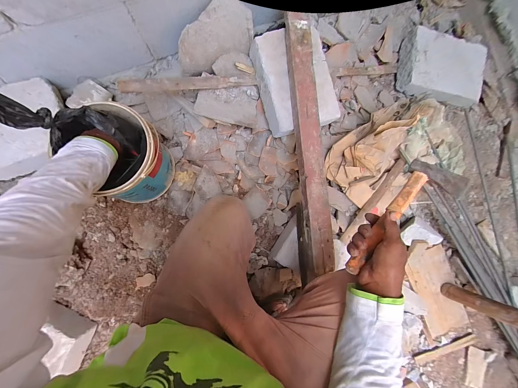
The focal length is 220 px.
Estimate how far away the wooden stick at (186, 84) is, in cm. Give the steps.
Endpoints: (117, 86), (256, 80)
Real size ≈ 36.2 cm
Size in pixels = √((256 − 117)² + (86 − 80)²) = 139 px
Depth = focal length × real size / size in pixels = 220 × 36.2 / 139 = 57.3 cm
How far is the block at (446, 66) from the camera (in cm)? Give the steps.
Endpoints: (399, 57), (483, 76)
Real size ≈ 32.4 cm
Size in pixels = √((483 − 399)² + (76 − 57)²) = 86 px
Depth = focal length × real size / size in pixels = 220 × 32.4 / 86 = 82.9 cm
